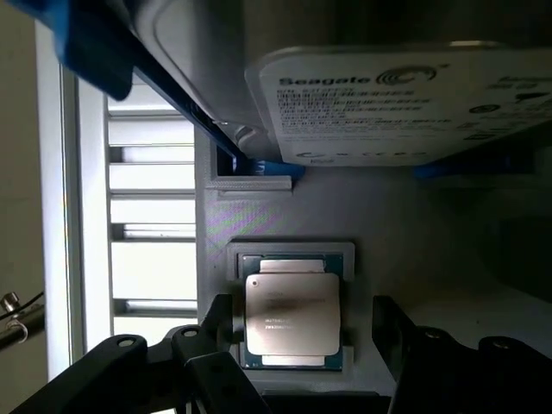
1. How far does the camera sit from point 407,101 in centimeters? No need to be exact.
6
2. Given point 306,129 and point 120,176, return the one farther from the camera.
point 120,176
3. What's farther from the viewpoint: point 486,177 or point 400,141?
point 486,177
